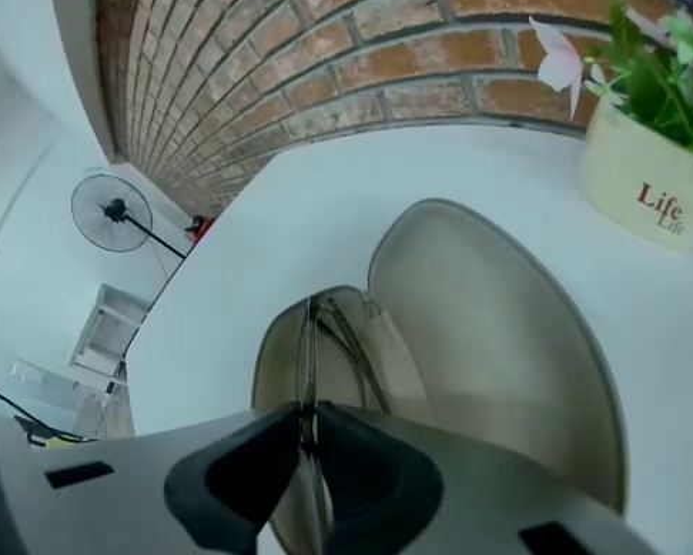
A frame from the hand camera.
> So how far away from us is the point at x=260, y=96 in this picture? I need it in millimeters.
Roughly 351 mm from the viewpoint.
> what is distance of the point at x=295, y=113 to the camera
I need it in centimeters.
36.3 cm.
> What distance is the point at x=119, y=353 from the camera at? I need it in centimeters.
Roughly 159.9 cm.
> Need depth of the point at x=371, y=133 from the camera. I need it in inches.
Somewhere near 13.1 in.
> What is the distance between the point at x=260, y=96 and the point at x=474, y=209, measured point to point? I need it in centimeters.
That's roughly 45.4 cm.
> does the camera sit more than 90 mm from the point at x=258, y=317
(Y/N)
Y.
